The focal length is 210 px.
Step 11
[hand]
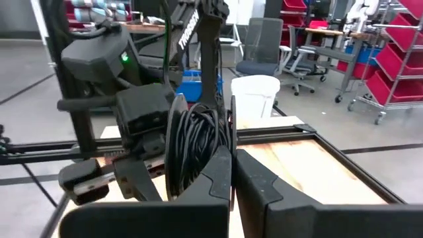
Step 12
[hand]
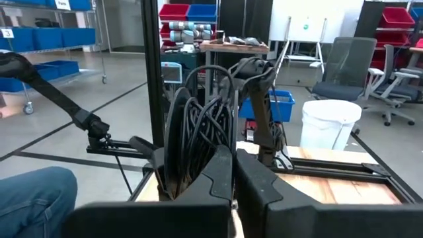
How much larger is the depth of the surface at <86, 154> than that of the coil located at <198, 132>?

~1989 millimeters

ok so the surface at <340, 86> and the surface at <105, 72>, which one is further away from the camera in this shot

the surface at <105, 72>

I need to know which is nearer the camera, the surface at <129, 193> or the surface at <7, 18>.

the surface at <129, 193>

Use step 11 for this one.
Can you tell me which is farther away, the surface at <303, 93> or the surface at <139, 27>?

the surface at <303, 93>

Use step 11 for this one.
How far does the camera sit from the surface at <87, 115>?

~561 millimeters

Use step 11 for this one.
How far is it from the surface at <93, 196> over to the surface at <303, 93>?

~3783 millimeters

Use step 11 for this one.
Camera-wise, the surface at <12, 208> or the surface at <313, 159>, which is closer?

the surface at <313, 159>

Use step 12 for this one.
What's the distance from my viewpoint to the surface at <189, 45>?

~2449 millimeters

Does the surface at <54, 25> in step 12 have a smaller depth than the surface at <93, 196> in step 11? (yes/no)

no

